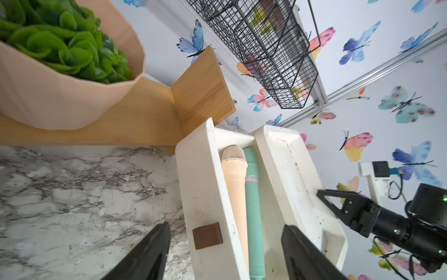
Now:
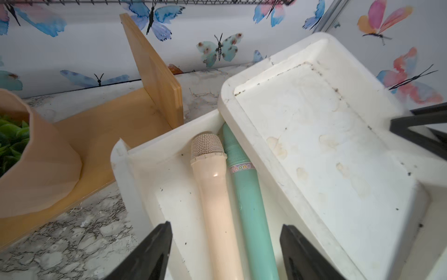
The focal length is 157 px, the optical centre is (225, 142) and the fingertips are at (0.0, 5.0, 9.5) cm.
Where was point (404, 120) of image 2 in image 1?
[323, 191]
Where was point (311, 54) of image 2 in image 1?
[290, 139]
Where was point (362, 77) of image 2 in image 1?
[310, 163]
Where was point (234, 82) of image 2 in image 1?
[268, 128]
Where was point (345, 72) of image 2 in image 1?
[302, 157]
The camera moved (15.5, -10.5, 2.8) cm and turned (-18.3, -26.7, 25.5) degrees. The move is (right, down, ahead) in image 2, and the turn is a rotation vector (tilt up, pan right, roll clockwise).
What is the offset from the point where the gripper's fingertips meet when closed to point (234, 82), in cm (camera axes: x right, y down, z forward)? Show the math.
Match in image 1: (268, 128)
Lens distortion: small
Corrected for the turn = (268, 128) rotated by (18.3, 26.7, -25.5) degrees = (346, 15)
Disparity in x = 346 − 234 = 112 px
Pixels from centre = 346 − 225 = 121 px
Depth = (focal length × move right − pixels from centre × move ahead) / disparity = (157 × 15.5 − 121 × 2.8) / 112 = (2433.5 − 338.8) / 112 = 2094.7 / 112 = 18.7 cm
Right of the camera ≈ 1.0 cm
Down from the camera ≈ -6.7 cm
From the fingertips = (right, down, depth) − fingertips = (1.0, -6.7, 18.7) − (0.0, 5.0, 9.5) = (1.0, -11.7, 9.2) cm
Would the fingertips close on that exact spot? no
